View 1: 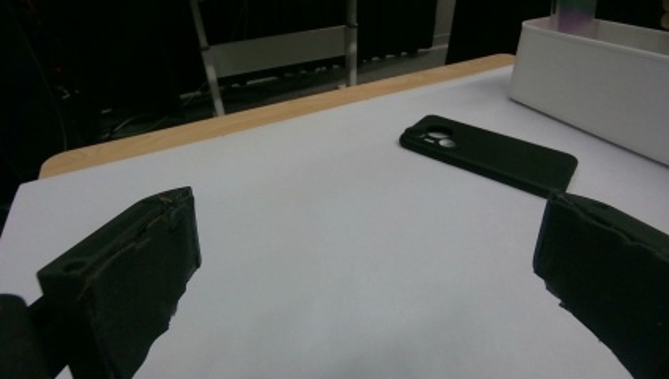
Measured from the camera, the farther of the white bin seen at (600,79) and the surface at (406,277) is the white bin seen at (600,79).
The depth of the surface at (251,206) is 30.0cm.
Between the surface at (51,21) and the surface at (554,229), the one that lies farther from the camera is the surface at (51,21).
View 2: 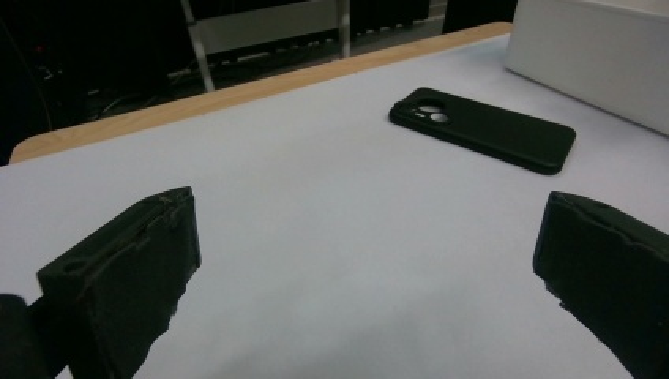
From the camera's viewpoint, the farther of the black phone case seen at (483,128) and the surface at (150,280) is the black phone case seen at (483,128).
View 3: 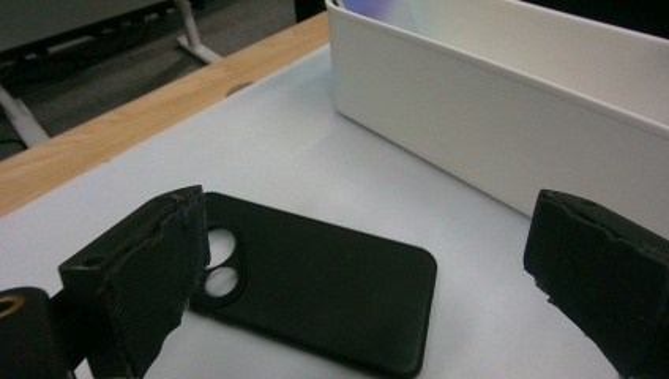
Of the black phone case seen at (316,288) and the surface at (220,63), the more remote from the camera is the surface at (220,63).
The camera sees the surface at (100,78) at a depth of 151.4cm.
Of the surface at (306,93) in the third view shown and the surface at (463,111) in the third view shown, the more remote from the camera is the surface at (306,93) in the third view shown.
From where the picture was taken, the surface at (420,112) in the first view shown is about 43.9cm away.
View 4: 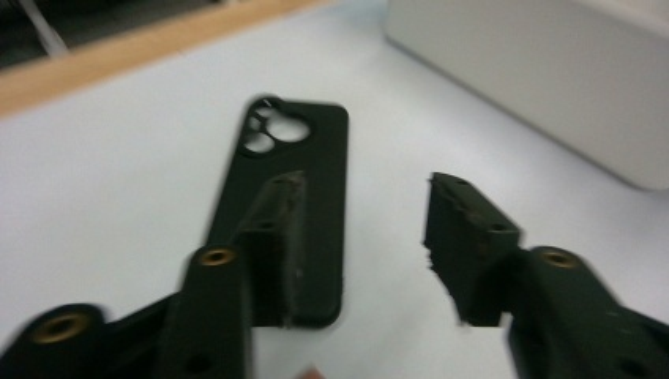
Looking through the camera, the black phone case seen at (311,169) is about 22.0cm away.
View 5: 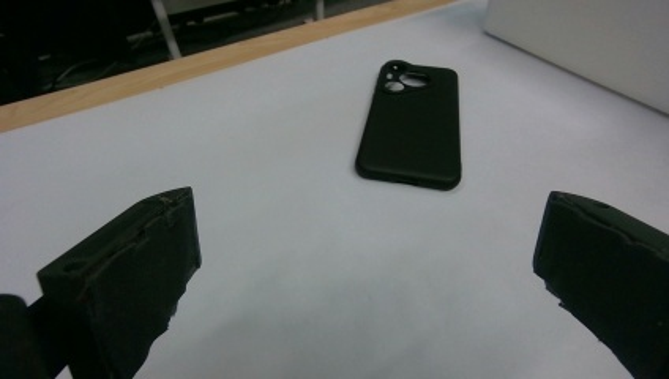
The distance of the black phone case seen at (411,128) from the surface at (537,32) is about 20.9cm.
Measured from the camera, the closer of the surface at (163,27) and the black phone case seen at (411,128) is the black phone case seen at (411,128).
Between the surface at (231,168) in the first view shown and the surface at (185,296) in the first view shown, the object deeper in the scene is the surface at (231,168) in the first view shown.
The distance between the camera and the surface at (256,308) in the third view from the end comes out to 18.3cm.
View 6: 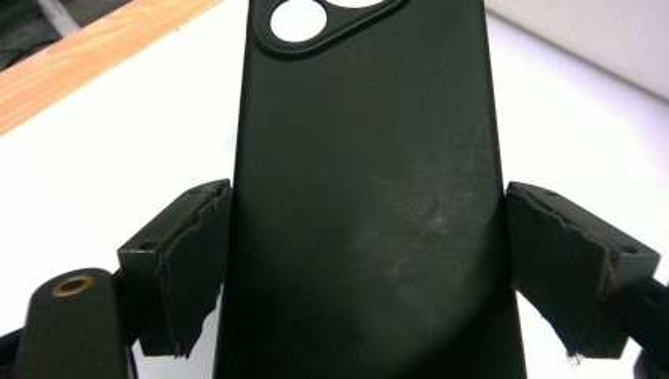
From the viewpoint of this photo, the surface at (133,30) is 29.1cm away.
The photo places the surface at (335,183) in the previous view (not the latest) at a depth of 25.4cm.
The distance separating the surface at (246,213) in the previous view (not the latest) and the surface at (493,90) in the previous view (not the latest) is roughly 26.4cm.
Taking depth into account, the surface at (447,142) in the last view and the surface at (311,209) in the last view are 4.0cm apart.
